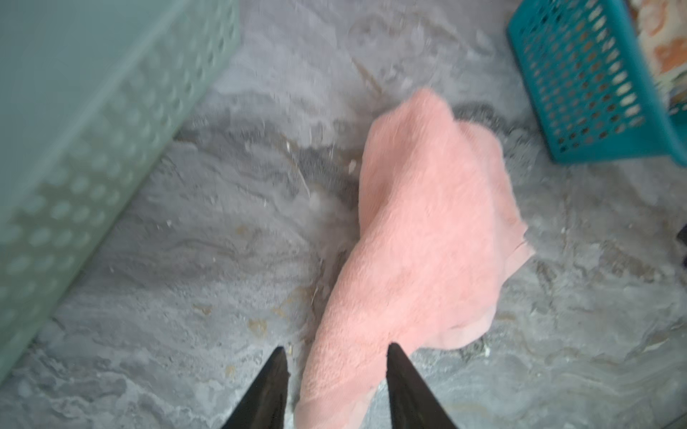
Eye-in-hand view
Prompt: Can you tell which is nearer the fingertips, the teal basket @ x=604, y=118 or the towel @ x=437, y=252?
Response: The towel

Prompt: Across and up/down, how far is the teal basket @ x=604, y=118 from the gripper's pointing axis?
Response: Right 281 mm, up 65 mm

